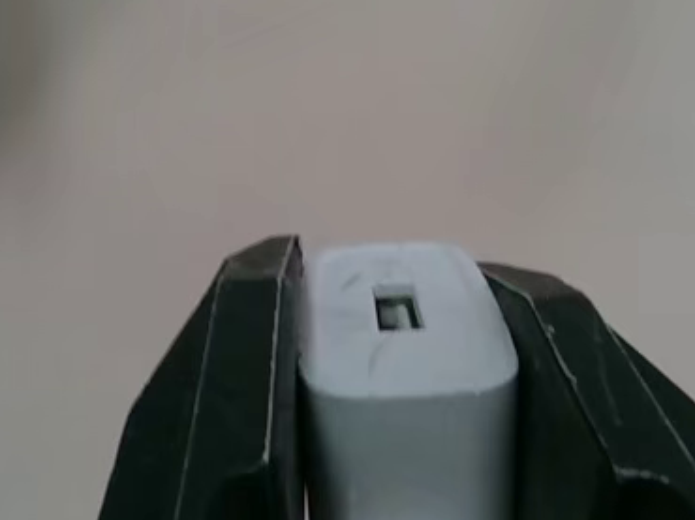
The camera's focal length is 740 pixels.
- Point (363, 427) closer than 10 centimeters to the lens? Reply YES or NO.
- YES
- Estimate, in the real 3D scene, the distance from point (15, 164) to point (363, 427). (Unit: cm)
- 10.4 centimeters
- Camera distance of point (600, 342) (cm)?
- 7.3 centimeters
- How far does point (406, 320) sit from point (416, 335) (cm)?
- 0.4 centimeters
